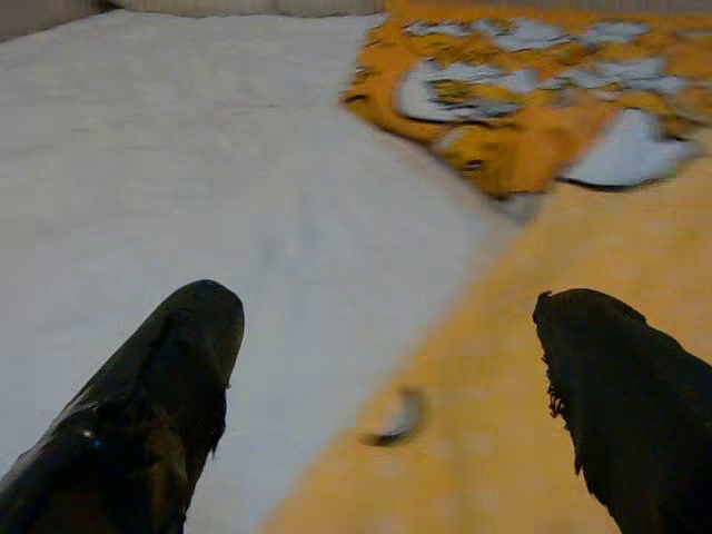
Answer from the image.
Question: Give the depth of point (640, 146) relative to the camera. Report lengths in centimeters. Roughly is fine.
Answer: Looks like 36 centimeters.

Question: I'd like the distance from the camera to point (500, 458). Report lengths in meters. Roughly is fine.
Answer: 0.22 meters or so.

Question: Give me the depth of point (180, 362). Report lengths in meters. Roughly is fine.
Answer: Point (180, 362) sits about 0.07 meters away.

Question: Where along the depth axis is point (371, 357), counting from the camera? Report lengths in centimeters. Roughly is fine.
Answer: Looks like 29 centimeters.

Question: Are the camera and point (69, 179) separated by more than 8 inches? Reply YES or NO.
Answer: YES

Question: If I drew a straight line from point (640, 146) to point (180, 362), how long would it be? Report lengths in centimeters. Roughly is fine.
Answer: The distance is about 40 centimeters.

